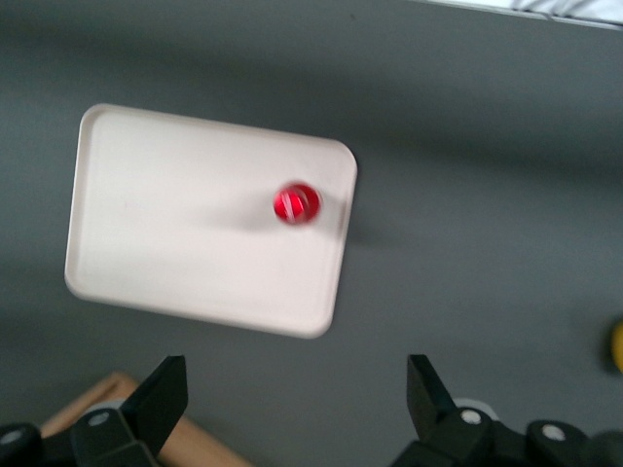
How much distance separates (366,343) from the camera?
53.9 centimetres

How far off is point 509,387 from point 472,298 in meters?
0.15

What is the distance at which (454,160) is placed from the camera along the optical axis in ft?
1.68

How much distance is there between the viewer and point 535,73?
0.50 metres

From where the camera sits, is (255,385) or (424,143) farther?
(255,385)

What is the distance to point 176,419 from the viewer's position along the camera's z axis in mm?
128

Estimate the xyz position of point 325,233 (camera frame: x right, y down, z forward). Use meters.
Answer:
(0.013, 0.000, 0.522)

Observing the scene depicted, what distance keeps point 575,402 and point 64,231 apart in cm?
77.8

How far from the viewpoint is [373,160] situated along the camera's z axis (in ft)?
1.68

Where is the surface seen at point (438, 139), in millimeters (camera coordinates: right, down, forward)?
(167, -129, 509)

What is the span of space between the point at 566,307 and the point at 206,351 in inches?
20.43

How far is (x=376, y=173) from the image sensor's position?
1.688 feet

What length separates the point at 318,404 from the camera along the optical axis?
549 millimetres

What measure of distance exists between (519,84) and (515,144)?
0.08 m

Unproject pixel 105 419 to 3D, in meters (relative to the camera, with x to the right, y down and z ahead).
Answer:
(-0.054, 0.048, 0.096)

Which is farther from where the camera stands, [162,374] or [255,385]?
[255,385]

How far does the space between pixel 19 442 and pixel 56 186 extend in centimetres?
53.8

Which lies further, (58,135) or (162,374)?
(58,135)

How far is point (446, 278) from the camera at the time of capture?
527 millimetres

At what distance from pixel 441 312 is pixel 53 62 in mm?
640

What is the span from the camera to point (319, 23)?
49.8 centimetres
